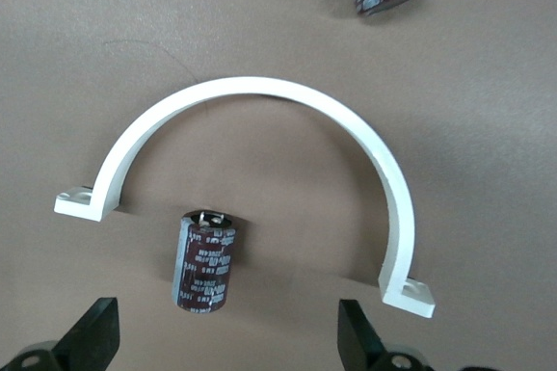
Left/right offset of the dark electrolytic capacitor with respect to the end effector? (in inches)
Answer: left: 0.5 inches
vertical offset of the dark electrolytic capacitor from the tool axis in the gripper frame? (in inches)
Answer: up: 0.8 inches
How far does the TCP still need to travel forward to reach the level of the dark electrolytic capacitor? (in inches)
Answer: around 0.8 inches
